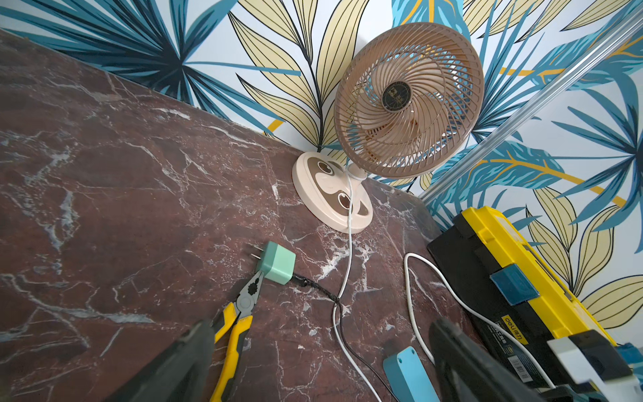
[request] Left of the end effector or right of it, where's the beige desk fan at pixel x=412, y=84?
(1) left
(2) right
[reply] 2
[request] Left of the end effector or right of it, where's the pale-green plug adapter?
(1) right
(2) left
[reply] 2
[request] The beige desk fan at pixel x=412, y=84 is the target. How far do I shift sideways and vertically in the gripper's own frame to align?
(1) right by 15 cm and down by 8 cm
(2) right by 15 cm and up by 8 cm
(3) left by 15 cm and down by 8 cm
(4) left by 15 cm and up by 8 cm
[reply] 2
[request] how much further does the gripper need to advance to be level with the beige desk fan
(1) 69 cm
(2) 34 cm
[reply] 2
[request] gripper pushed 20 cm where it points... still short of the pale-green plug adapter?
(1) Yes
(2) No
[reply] 2
